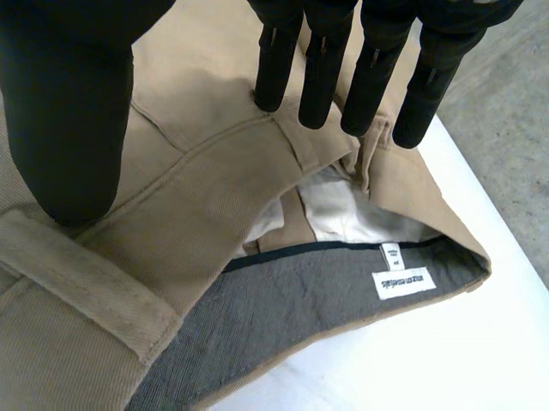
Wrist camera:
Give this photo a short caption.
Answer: Black robot fingers over tan garment
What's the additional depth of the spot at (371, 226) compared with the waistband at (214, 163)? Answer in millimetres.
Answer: Depth difference is 64 millimeters.
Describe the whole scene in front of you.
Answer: Your black fingers hover over a tan garment lying on a white surface. Its waist opening shows a grey inner lining with a white label, and a fastening at the front. A grey floor is visible beyond the edge of the white surface.
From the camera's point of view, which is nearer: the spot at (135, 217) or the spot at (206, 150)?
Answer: The spot at (135, 217) is in front.
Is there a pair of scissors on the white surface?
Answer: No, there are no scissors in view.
